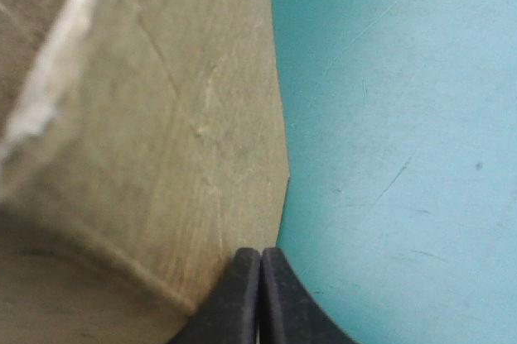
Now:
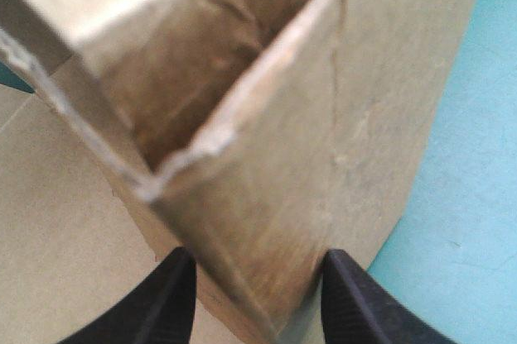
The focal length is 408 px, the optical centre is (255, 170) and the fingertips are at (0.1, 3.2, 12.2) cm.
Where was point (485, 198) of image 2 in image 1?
[356, 144]
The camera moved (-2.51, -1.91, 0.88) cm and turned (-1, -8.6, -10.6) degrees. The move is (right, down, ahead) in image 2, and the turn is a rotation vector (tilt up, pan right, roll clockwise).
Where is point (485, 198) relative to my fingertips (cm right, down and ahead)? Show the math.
Same point in image 1: (356, 144)
Lens distortion: small
Corrected for the turn = (356, 144) rotated by (1, 8.6, 10.6) degrees = (428, 161)
Disparity in x = 428 − 485 = -57 px
Pixels from centre = 428 − 255 = 173 px
Depth = (focal length × move right − pixels from centre × move ahead) ÷ disparity = (408 × (-2.51) − 173 × 0.88) ÷ (-57) = (-1024.08 − 152.24) ÷ (-57) = -1176.32 ÷ (-57) = 20.6 cm
Right of the camera ≈ 11.5 cm
Down from the camera ≈ 1.4 cm
From the fingertips = (right, down, depth) − fingertips = (11.5, 1.4, 20.6) − (0.1, 3.2, 12.2) = (11.4, -1.8, 8.4) cm
Would the fingertips close on that exact spot? no
